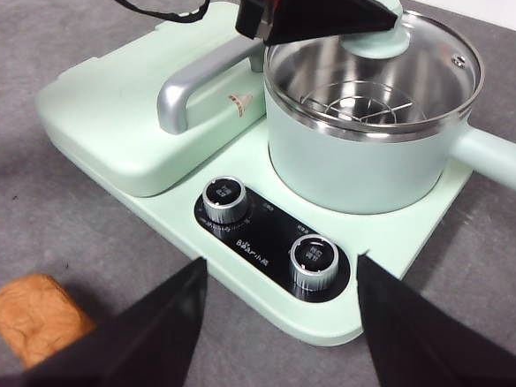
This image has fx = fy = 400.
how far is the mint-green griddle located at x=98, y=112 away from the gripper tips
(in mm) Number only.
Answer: 284
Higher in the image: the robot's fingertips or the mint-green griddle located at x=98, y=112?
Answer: the mint-green griddle located at x=98, y=112
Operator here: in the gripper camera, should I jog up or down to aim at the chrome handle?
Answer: up
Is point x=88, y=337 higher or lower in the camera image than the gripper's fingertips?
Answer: lower
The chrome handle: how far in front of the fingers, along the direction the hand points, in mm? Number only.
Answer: 208
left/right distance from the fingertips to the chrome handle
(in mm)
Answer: 78 left
